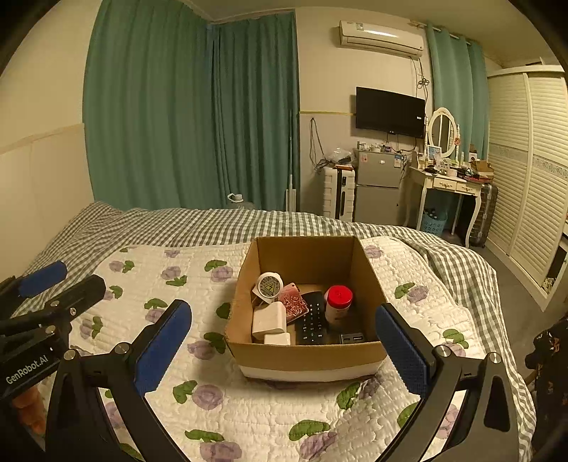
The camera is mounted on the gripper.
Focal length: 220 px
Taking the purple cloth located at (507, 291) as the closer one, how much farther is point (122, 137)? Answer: I can't see the purple cloth here.
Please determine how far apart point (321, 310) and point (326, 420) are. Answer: approximately 17.9 centimetres
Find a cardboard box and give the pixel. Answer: (305, 352)
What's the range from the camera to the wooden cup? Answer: This photo doesn't show any wooden cup.
